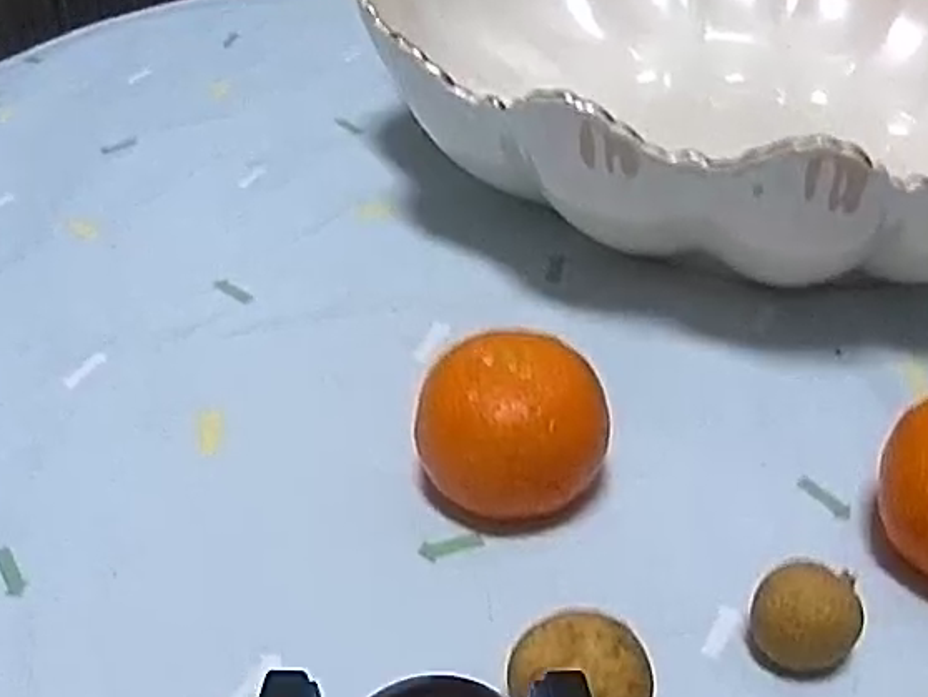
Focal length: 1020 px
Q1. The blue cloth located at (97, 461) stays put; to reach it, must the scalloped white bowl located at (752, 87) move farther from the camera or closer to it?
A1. Closer

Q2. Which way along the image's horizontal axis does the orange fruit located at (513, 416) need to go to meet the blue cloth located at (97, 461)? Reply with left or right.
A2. Left

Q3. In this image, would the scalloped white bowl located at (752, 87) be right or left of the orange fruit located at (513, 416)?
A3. Right

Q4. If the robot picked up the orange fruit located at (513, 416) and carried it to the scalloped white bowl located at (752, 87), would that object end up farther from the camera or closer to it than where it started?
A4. Farther

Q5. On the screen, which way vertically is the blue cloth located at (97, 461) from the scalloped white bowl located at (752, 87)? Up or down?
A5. Down

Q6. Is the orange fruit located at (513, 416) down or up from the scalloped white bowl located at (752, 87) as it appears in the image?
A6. Down

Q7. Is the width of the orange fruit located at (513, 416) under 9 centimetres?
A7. Yes

